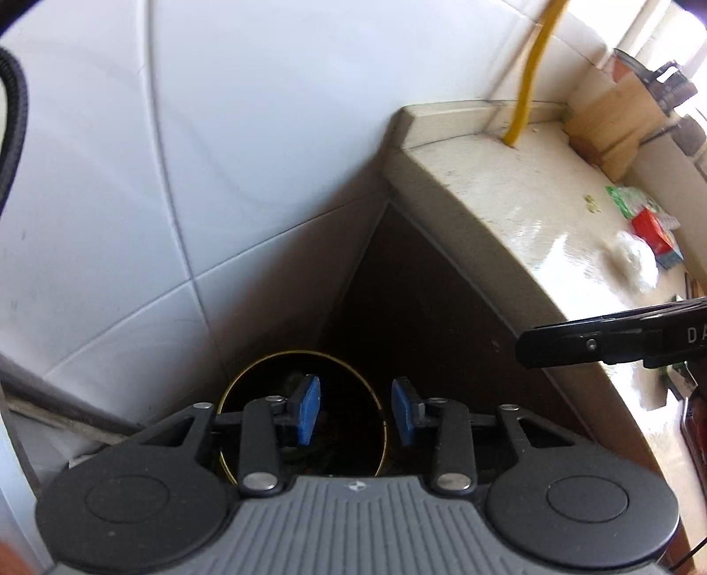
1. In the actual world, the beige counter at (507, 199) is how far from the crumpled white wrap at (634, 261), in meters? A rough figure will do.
0.19 meters
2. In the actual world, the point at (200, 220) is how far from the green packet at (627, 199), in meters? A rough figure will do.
0.64 meters
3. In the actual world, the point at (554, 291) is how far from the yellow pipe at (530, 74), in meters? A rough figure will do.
0.27 meters
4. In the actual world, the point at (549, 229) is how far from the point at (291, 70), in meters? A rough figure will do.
0.26 meters
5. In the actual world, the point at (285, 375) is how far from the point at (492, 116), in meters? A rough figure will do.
0.44 meters
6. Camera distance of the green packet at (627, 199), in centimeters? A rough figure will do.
42 centimeters
